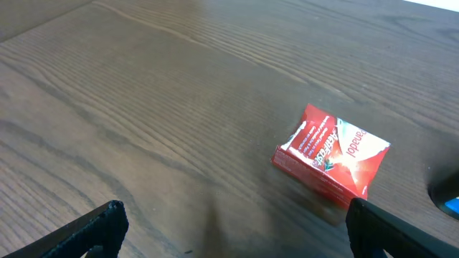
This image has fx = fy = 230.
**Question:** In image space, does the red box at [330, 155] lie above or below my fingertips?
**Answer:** above

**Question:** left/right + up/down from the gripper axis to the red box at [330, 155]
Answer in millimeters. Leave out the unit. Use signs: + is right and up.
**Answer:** (+88, -37)

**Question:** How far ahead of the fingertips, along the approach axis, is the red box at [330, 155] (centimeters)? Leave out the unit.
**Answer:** 10.1

